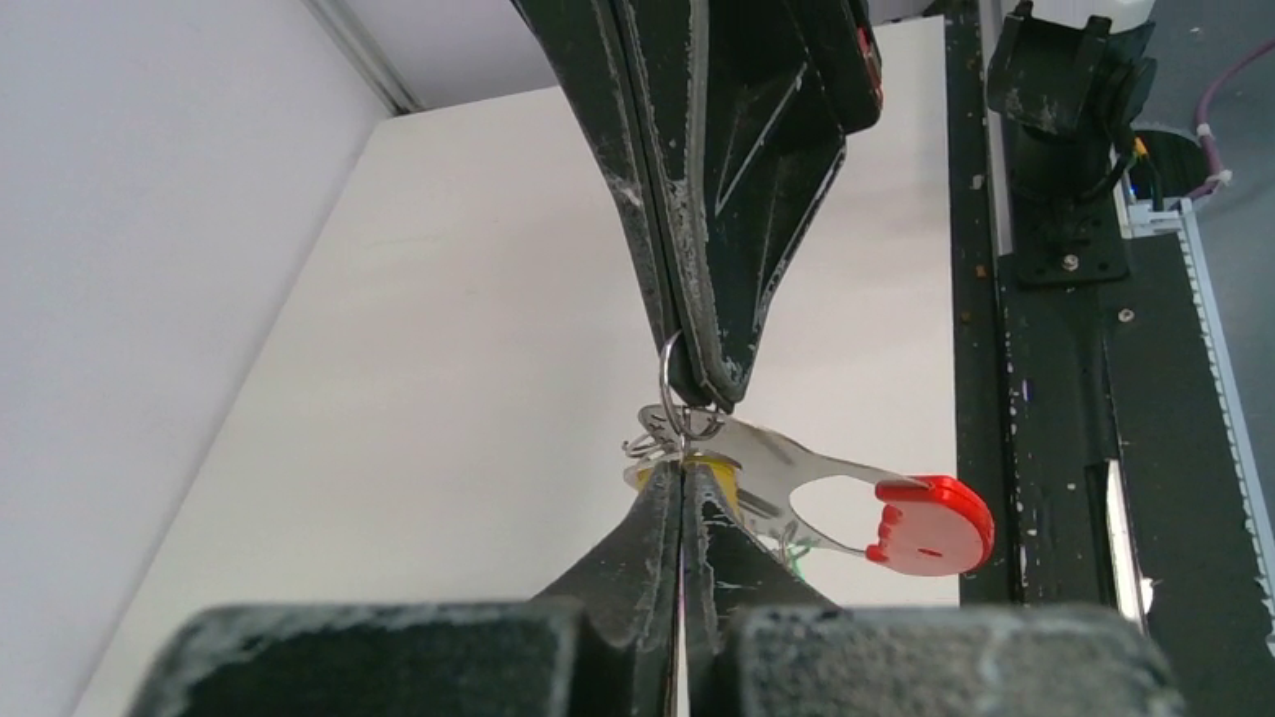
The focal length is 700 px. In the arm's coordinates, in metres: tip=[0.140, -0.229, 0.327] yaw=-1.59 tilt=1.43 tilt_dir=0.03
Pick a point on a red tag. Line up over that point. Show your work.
Red tag: at (934, 521)
Spot straight below the gripper: (857, 692)
Error right in the image ≈ 0.050 m
Error up in the image ≈ -0.002 m
Image right, in the arm's axes = (cos(yaw), sin(yaw)) = (cos(-1.59), sin(-1.59)) = (-0.019, -1.000)
Image up, in the arm's axes = (-sin(yaw), cos(yaw)) = (1.000, -0.019)
Move = error right · image right + error up · image up = 0.050 · (-0.019, -1.000) + (-0.002) · (1.000, -0.019) = (-0.003, -0.050) m
New position = tip + move = (0.140, -0.229) + (-0.003, -0.050) = (0.137, -0.279) m
Distance to move = √((-0.003)² + (-0.050)²) = 0.050 m
Already lined up (within 0.02 m)? 0.050 ≥ 0.02, so no
